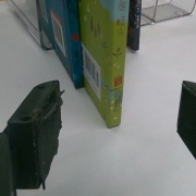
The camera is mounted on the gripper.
**Question:** Tell me which of the picture books located at (102, 36) and the spot at (30, 157) sits nearer to the lens.
**Answer:** The spot at (30, 157)

**Question:** What's the 3D distance the picture books located at (102, 36) to the spot at (151, 70)?
**Answer:** 12.2 cm

**Question:** Checking: how far is the spot at (59, 46) from my camera right now?
**Answer:** 24.1 cm

**Question:** What depth does the camera see the spot at (151, 70) at?
**Answer:** 25.5 cm

**Question:** The spot at (136, 49) is further than the spot at (147, 126) by how much?
**Answer:** 8.8 cm

